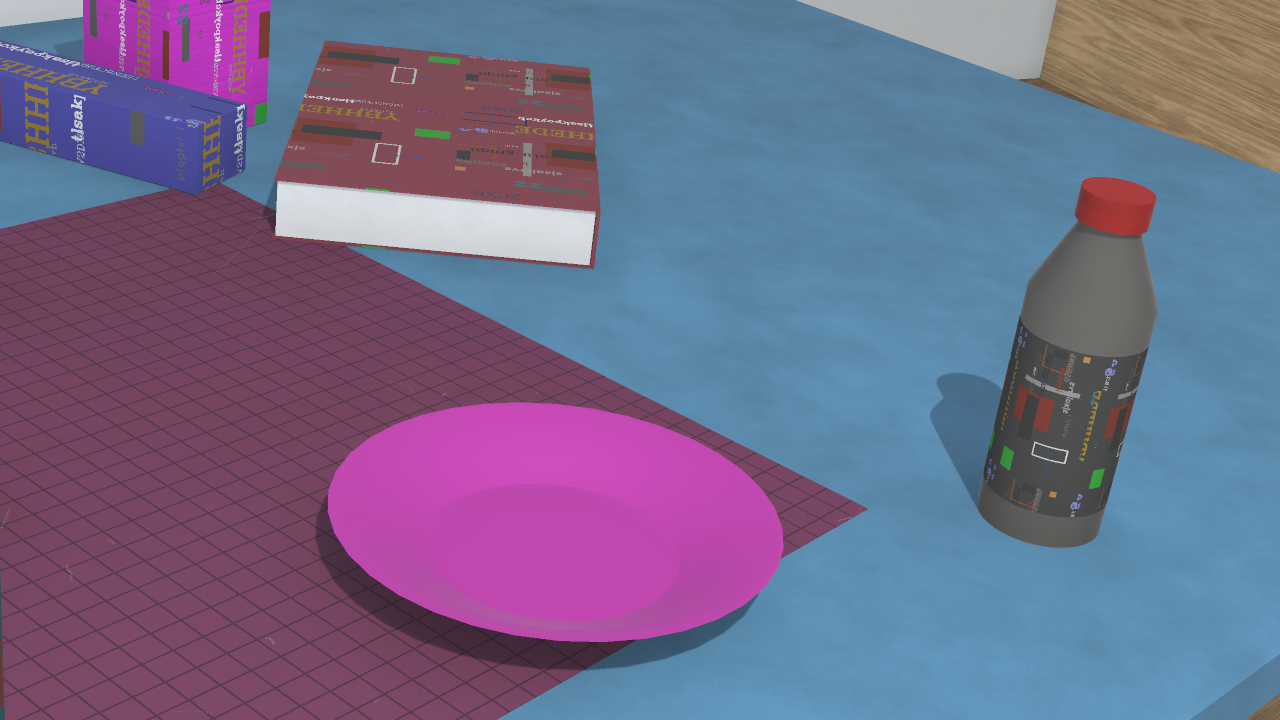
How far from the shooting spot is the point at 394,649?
2.184ft

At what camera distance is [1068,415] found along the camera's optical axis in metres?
0.76

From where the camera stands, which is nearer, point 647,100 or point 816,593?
point 816,593

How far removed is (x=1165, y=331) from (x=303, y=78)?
57.2 cm

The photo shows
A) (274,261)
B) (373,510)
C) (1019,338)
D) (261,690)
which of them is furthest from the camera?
(274,261)

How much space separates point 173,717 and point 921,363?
17.85 inches

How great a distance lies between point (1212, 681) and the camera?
71.2 cm

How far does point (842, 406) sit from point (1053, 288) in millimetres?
159

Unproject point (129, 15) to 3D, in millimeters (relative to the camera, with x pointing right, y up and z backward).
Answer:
(-290, 196, -1060)

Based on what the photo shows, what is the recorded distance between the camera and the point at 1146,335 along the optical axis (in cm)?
75.6

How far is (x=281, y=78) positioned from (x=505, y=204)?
30.4cm

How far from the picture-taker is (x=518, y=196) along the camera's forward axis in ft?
3.23

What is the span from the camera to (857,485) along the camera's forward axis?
2.681ft

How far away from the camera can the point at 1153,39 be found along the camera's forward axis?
3.86 meters

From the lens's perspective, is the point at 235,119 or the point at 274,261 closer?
the point at 274,261

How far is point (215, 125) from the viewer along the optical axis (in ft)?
3.34

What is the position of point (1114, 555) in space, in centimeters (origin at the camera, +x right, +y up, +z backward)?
(20.1, -8.3, -79.0)

